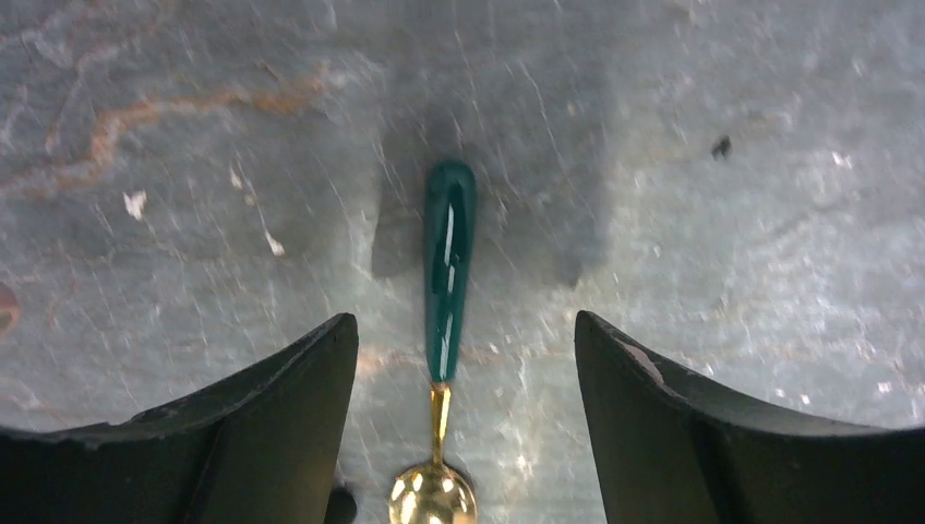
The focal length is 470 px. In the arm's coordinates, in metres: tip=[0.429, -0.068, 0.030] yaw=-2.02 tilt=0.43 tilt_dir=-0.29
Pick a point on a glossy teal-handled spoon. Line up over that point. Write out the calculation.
Glossy teal-handled spoon: pixel (448, 273)
Where the gripper would land: (466, 303)
Gap right in the picture ≈ -0.005 m
Gap up in the picture ≈ 0.014 m
Picture right, in the arm's axes = (cos(yaw), sin(yaw)) = (cos(-2.02), sin(-2.02)) = (-0.434, -0.901)
Picture up, in the arm's axes = (-sin(yaw), cos(yaw)) = (0.901, -0.434)
Move = gap right * picture right + gap up * picture up = -0.005 * (-0.434, -0.901) + 0.014 * (0.901, -0.434) = (0.015, -0.002) m
Target = tip + move = (0.429, -0.068) + (0.015, -0.002) = (0.444, -0.070) m
Length of the move = sqrt(0.015^2 + (-0.002)^2) = 0.015 m
Lined up to begin with (within 0.02 m)? 0.015 < 0.02, so yes
